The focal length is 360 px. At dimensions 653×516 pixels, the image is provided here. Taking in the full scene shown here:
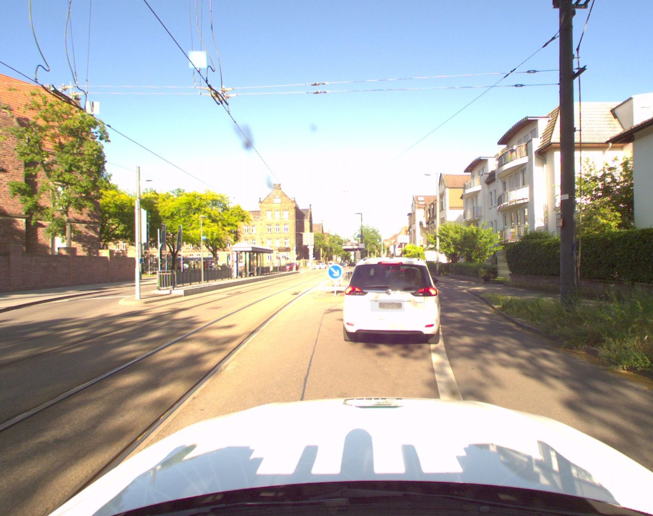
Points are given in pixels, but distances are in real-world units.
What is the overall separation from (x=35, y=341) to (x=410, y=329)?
26.3 ft

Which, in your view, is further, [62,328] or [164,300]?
[164,300]

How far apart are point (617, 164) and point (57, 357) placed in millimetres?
23428

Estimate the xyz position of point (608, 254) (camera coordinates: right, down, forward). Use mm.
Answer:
(8981, -107, 10502)

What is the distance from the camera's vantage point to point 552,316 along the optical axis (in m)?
7.28

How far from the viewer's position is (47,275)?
25.2 meters

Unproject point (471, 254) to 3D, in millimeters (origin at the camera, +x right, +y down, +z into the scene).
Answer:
(11696, -251, 27654)

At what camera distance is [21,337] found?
8.97 metres

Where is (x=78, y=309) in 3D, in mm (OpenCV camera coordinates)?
(-8645, 1803, 14050)

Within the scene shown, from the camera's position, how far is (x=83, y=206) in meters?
35.1

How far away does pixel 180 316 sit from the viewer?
11.6 metres

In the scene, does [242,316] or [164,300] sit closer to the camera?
[242,316]

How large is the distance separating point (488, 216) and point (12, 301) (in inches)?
1298

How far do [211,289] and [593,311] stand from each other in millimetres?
19550

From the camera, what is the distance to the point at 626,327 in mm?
4849

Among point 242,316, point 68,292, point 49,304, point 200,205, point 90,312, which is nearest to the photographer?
point 242,316

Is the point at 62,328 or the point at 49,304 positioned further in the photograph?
the point at 49,304

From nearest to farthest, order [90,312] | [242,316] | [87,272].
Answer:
[242,316] → [90,312] → [87,272]

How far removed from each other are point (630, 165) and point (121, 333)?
23.3 meters

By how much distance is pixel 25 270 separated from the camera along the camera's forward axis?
2350 centimetres

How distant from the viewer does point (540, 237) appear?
1761 centimetres

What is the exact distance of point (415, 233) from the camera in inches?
2663

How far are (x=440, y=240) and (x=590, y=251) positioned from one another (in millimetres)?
24422
